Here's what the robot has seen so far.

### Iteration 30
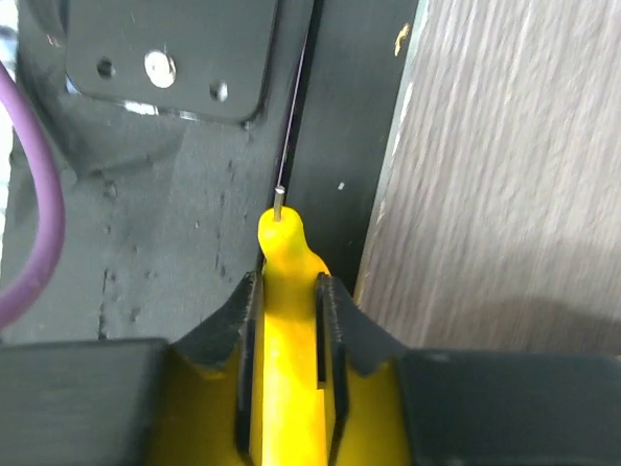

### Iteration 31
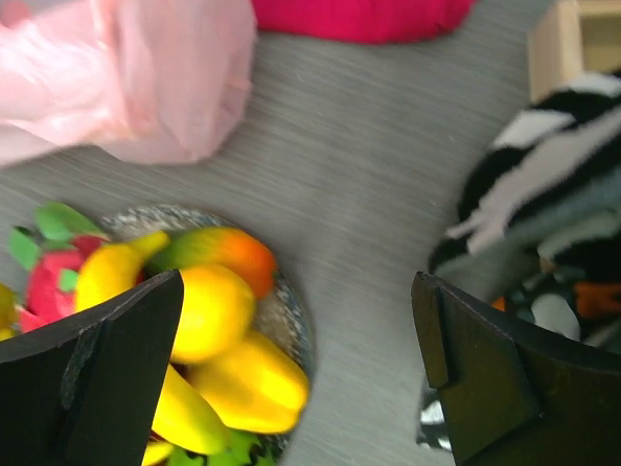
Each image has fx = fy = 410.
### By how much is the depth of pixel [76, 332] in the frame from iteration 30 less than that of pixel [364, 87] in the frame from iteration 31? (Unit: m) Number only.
0.221

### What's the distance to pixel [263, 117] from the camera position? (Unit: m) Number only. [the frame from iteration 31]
0.391

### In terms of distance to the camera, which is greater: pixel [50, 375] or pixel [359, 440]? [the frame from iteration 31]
pixel [359, 440]

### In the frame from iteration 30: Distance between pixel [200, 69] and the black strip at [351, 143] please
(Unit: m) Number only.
0.063

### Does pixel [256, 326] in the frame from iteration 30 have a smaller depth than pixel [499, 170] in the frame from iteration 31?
Yes.

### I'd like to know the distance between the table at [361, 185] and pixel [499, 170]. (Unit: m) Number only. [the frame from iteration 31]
0.117

